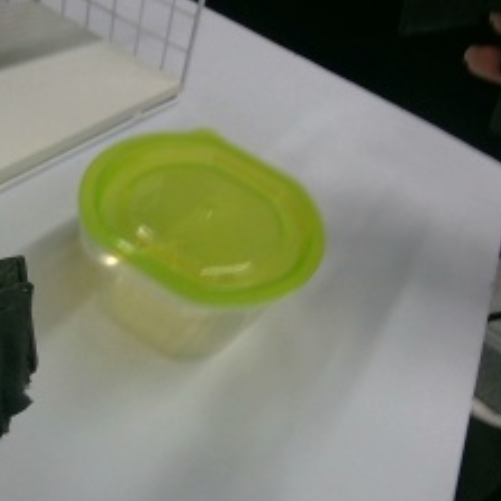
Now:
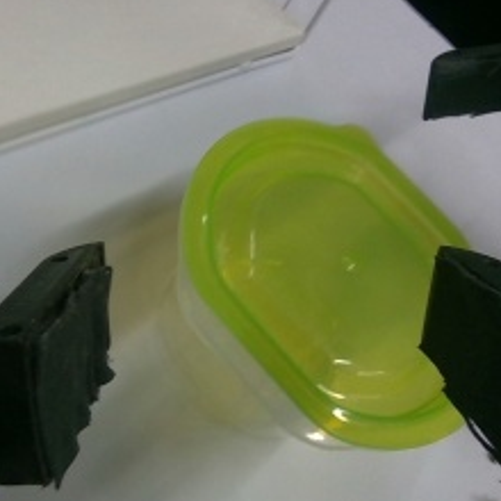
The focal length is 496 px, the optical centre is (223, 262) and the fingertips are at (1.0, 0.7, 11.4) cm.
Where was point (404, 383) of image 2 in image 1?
[274, 254]
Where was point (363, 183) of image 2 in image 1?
[213, 162]
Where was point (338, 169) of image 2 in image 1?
[191, 158]
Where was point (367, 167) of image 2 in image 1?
[214, 151]
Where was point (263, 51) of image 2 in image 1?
[149, 102]
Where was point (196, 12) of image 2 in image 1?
[89, 87]
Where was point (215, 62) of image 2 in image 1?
[111, 118]
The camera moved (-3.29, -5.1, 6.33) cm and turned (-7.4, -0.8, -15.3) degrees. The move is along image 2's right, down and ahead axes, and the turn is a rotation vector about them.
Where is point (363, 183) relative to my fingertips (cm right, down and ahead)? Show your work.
Match in image 1: (213, 162)
Lens distortion: small
Without the rotation = (213, 162) rotated by (7.4, 0.8, 15.3) degrees = (256, 96)
Disparity in x = 256 − 363 = -107 px
Pixels from centre = 256 − 223 = 33 px
Depth = (focal length × move right − pixels from centre × move ahead) ÷ disparity = (496 × (-3.29) − 33 × 6.33) ÷ (-107) = (-1631.84 − 208.89) ÷ (-107) = -1840.73 ÷ (-107) = 17.2 cm
Right of the camera = (x − centre x) × depth ÷ focal length = (363 − 223) × 17.2 ÷ 496 = 4.9 cm
Down from the camera = (y − centre y) × depth ÷ focal length = (183 − 262) × 17.2 ÷ 496 = -2.7 cm
From the fingertips = (right, down, depth) − fingertips = (4.9, -2.7, 17.2) − (1.0, 0.7, 11.4) = (3.9, -3.4, 5.8) cm
If I closed now, would that point be between the fingertips? no
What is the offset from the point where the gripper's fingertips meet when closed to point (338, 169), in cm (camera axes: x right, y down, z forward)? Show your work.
Match in image 1: (191, 158)
Lens distortion: small
Without the rotation = (191, 158) rotated by (7.4, 0.8, 15.3) degrees = (235, 86)
Disparity in x = 235 − 338 = -103 px
Pixels from centre = 235 − 223 = 12 px
Depth = (focal length × move right − pixels from centre × move ahead) ÷ disparity = (496 × (-3.29) − 12 × 6.33) ÷ (-103) = (-1631.84 − 75.96) ÷ (-103) = -1707.8 ÷ (-103) = 16.6 cm
Right of the camera = (x − centre x) × depth ÷ focal length = (338 − 223) × 16.6 ÷ 496 = 3.8 cm
Down from the camera = (y − centre y) × depth ÷ focal length = (169 − 262) × 16.6 ÷ 496 = -3.1 cm
From the fingertips = (right, down, depth) − fingertips = (3.8, -3.1, 16.6) − (1.0, 0.7, 11.4) = (2.8, -3.8, 5.2) cm
If I closed now, would that point be between the fingertips? no
